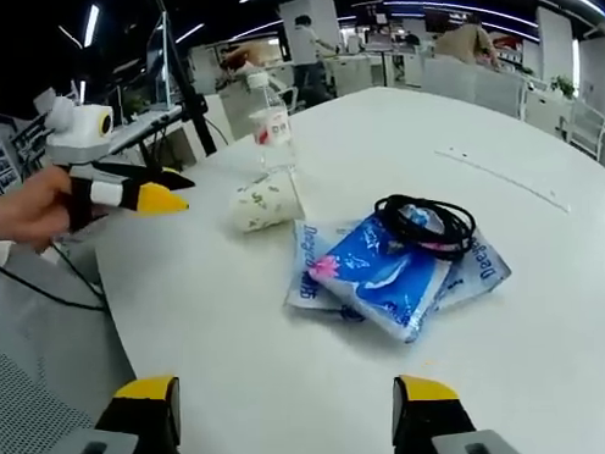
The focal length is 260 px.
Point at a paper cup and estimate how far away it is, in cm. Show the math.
Pixel: (265, 204)
Opposite edges: (232, 209), (295, 192)
Span in pixels = √((295 - 232)² + (209 - 192)²) = 65 px
Actual span ≈ 7.3 cm
Distance from the camera = focal length · actual span / span in pixels = 260 · 7.3 / 65 = 29.2 cm
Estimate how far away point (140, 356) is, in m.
0.23
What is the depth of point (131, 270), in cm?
33.5
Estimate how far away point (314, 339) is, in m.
0.21
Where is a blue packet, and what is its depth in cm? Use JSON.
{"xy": [390, 281], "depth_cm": 18.9}
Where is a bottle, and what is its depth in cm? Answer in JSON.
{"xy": [268, 112], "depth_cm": 32.5}
